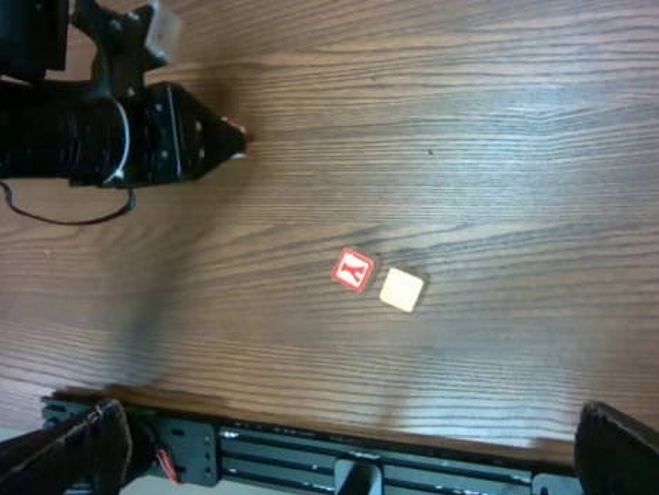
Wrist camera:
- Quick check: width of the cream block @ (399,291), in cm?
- 3.2 cm.
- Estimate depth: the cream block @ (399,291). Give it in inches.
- 15.4 in.
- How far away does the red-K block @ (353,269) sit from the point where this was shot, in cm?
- 40.6 cm.
